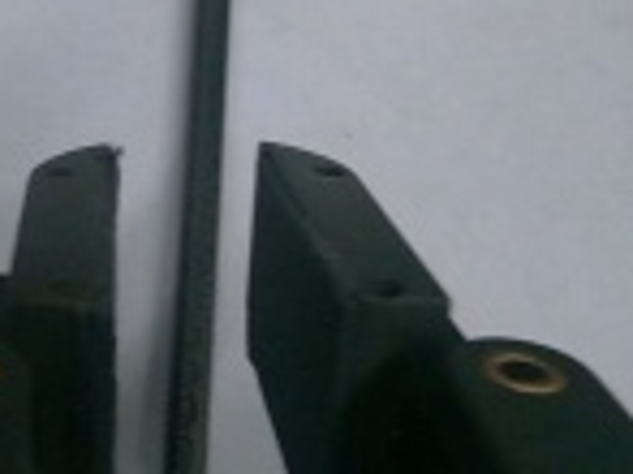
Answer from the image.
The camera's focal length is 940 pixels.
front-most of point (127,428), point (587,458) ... Point (587,458).
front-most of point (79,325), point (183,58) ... Point (79,325).
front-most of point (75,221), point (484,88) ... Point (75,221).
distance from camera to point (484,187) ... 15.9 cm.
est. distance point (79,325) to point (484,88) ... 11.0 cm.
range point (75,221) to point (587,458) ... 4.7 cm.
